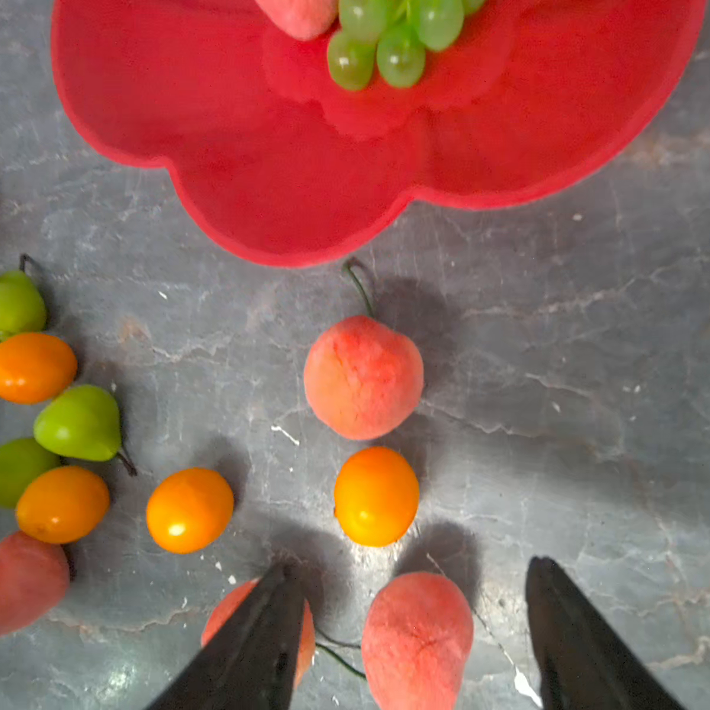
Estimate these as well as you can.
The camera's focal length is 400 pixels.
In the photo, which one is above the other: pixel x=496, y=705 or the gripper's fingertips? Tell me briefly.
In the photo, the gripper's fingertips are above pixel x=496, y=705.
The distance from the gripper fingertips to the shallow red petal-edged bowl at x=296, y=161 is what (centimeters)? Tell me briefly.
Roughly 14.3 cm.
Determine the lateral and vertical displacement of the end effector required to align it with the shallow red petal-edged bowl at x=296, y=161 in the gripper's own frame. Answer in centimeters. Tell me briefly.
Move the gripper 4.7 cm left and 8.1 cm up.
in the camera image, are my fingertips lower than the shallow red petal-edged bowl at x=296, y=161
Yes.
